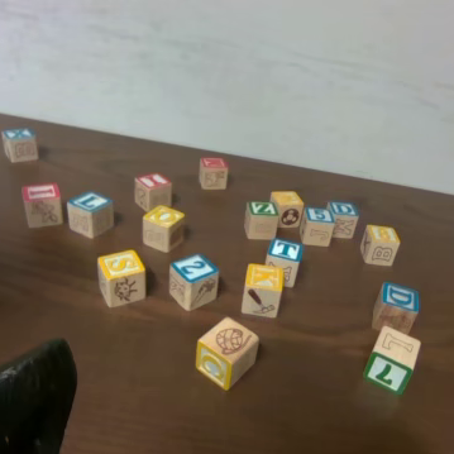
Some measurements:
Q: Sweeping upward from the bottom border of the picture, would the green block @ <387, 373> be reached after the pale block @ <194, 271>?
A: no
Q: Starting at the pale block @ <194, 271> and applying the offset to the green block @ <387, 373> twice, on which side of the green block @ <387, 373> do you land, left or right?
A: right
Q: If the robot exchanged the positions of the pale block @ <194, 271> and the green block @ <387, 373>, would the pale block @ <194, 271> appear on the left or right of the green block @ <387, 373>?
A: right
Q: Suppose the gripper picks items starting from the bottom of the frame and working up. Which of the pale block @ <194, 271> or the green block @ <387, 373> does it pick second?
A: the pale block
